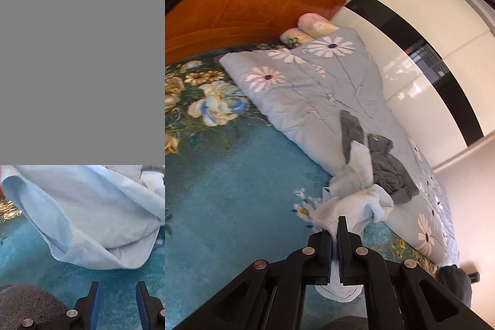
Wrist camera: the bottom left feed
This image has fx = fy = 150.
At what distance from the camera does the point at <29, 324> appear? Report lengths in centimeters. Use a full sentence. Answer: From the viewpoint of this photo, the point at <29, 324> is 7.4 cm away.
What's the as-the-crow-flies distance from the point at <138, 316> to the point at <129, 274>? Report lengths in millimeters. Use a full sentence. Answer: In the real scene, the point at <138, 316> and the point at <129, 274> are separated by 87 mm, point to point.
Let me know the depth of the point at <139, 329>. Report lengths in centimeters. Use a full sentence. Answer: From where the picture was taken, the point at <139, 329> is about 19.5 cm away.
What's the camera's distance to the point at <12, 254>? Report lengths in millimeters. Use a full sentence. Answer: From where the picture was taken, the point at <12, 254> is about 406 mm away.
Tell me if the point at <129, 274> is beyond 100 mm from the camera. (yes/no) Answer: Yes.
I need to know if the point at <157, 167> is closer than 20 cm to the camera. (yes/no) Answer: No.
